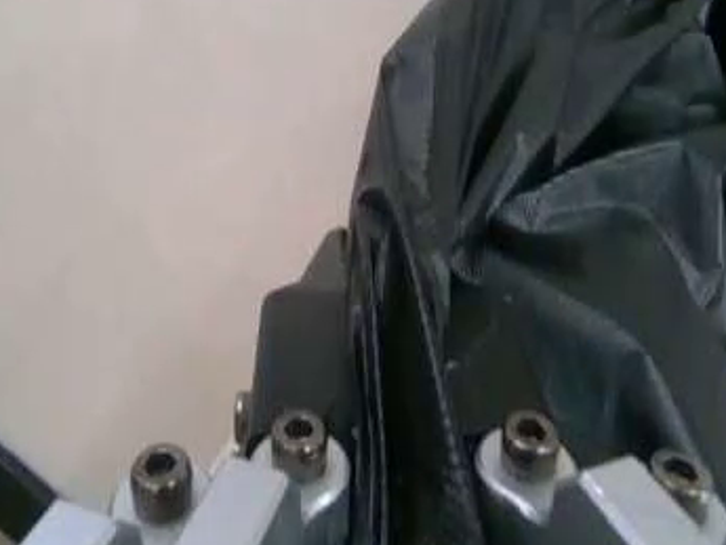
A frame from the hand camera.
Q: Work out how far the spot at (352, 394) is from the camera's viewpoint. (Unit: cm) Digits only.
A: 10.5
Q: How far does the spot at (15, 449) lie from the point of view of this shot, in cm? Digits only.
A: 47.4
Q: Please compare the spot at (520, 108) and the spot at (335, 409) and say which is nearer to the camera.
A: spot at (335, 409)
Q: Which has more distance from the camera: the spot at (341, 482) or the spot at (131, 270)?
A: spot at (131, 270)
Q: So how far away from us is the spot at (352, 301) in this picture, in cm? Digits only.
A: 11.7
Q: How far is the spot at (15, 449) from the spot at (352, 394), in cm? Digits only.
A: 45.4
